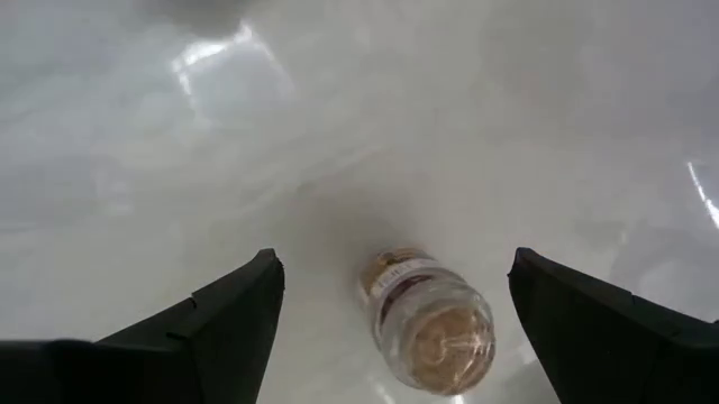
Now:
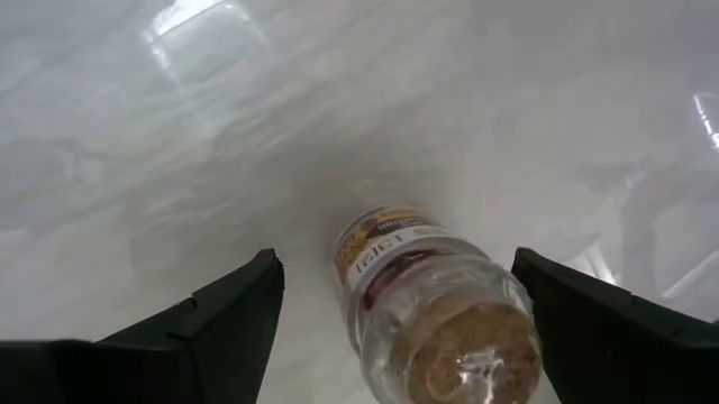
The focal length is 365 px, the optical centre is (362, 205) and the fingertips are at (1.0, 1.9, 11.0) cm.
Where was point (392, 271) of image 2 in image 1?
[403, 287]
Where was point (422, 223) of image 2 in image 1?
[425, 257]
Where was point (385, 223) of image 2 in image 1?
[400, 256]
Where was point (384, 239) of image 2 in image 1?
[399, 266]
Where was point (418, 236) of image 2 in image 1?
[421, 265]
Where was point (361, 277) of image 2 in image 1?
[382, 291]
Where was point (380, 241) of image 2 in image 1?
[396, 268]
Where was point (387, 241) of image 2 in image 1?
[400, 268]
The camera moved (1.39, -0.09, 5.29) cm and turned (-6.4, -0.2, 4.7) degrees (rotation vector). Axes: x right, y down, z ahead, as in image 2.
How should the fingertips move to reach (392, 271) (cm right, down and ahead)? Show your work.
In image 1: (403, 287)
Lens distortion: small
Without the rotation = (403, 287) rotated by (6.4, 0.2, -4.7) degrees = (408, 242)
Parallax in y = 242 − 271 = -29 px
Pixels from centre = 242 − 205 = 37 px
Depth = (focal length × move down − pixels from centre × move ahead) / parallax = (365 × (-0.09) − 37 × 5.29) / (-29) = (-32.85 − 195.73) / (-29) = -228.58 / (-29) = 7.9 cm
Right of the camera = (x − centre x) × depth / focal length = (392 − 362) × 7.9 / 365 = 0.6 cm
Down from the camera = (y − centre y) × depth / focal length = (271 − 205) × 7.9 / 365 = 1.4 cm
From the fingertips = (right, down, depth) − fingertips = (0.6, 1.4, 7.9) − (1.0, 1.9, 11.0) = (-0.4, -0.5, -3.1) cm
Between the fingers? maybe
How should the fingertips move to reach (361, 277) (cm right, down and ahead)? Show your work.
In image 1: (382, 291)
Lens distortion: small
Without the rotation = (382, 291) rotated by (6.4, 0.2, -4.7) degrees = (388, 247)
Parallax in y = 247 − 277 = -30 px
Pixels from centre = 247 − 205 = 42 px
Depth = (focal length × move down − pixels from centre × move ahead) / parallax = (365 × (-0.09) − 42 × 5.29) / (-30) = (-32.85 − 222.18) / (-30) = -255.03 / (-30) = 8.5 cm
Right of the camera = (x − centre x) × depth / focal length = (361 − 362) × 8.5 / 365 = 0.0 cm
Down from the camera = (y − centre y) × depth / focal length = (277 − 205) × 8.5 / 365 = 1.7 cm
From the fingertips = (right, down, depth) − fingertips = (0.0, 1.7, 8.5) − (1.0, 1.9, 11.0) = (-1.0, -0.2, -2.5) cm
Between the fingers? maybe
